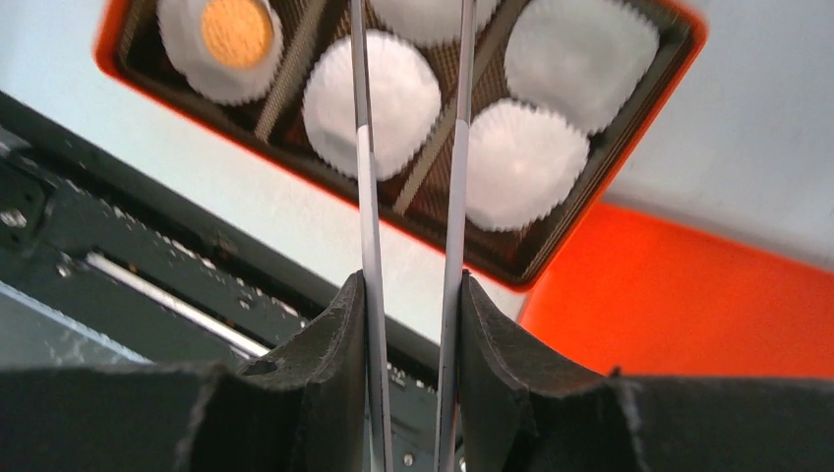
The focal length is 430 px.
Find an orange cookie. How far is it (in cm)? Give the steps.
Position in the image: (235, 25)
Edges: (202, 34), (272, 34)
Size in the image = 272 - 202 = 70 px
True size ≈ 4.9 cm
Distance = focal length * true size / size in the image = 430 * 4.9 / 70 = 30.1 cm
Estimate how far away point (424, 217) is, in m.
0.313
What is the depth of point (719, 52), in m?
0.292
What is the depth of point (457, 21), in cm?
28.4
